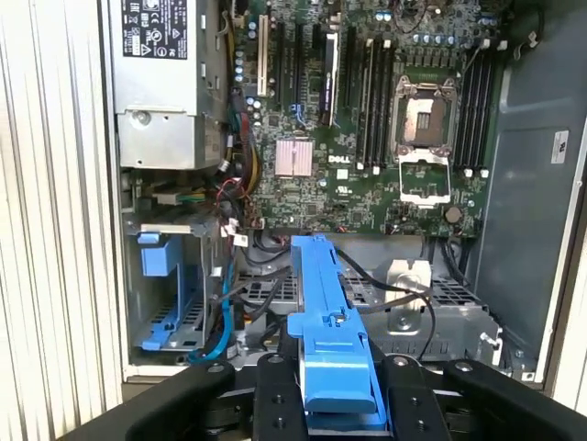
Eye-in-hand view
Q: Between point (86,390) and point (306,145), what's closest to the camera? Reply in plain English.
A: Measured from the camera, the closer of point (86,390) and point (306,145) is point (86,390).
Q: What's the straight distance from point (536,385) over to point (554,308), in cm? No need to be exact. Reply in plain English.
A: Measured in 3D, the distance from point (536,385) to point (554,308) is 8 centimeters.
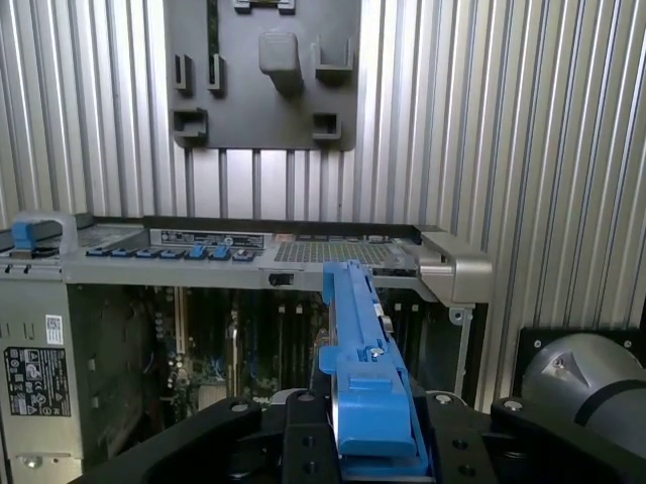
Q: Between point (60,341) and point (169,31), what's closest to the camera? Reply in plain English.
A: Measured from the camera, the closer of point (60,341) and point (169,31) is point (60,341).
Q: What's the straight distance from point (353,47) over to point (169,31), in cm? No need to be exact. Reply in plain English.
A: Measured in 3D, the distance from point (353,47) to point (169,31) is 20 centimeters.
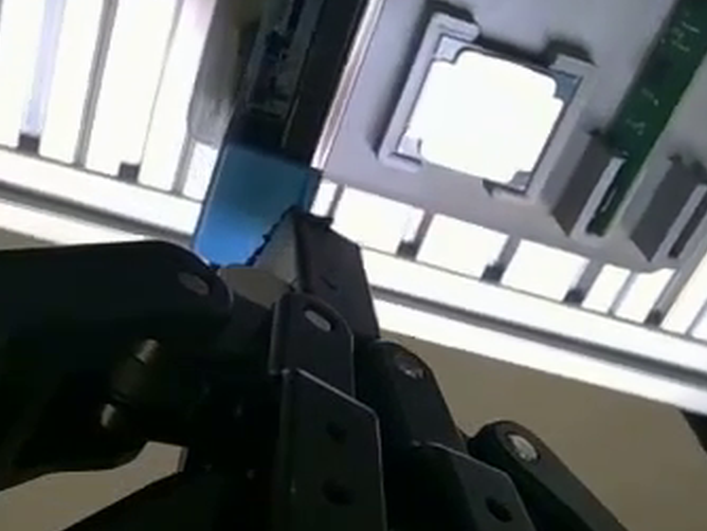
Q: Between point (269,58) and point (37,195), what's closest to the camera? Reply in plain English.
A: Measured from the camera, the closer of point (269,58) and point (37,195) is point (269,58).
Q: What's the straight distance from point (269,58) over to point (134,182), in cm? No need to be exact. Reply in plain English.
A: Measured in 3D, the distance from point (269,58) to point (134,182) is 19 centimeters.
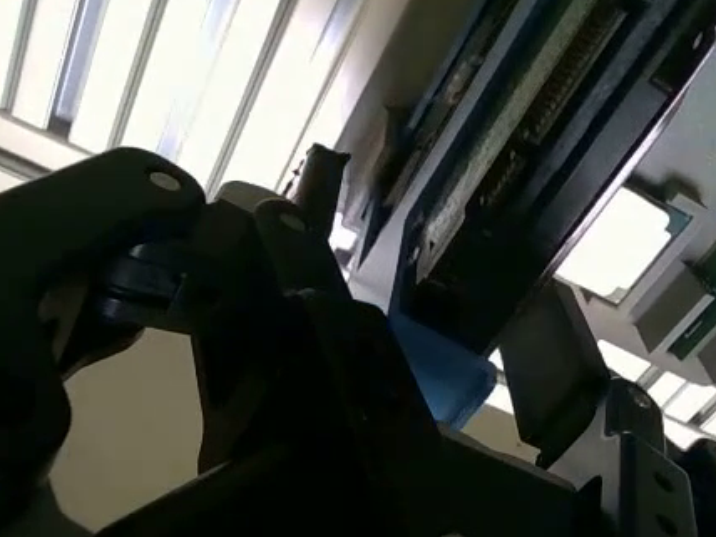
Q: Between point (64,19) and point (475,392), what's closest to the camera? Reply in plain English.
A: Measured from the camera, the closer of point (64,19) and point (475,392) is point (475,392).
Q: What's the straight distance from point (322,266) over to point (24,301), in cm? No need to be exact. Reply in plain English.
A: Measured in 3D, the distance from point (322,266) to point (24,301) is 5 centimeters.
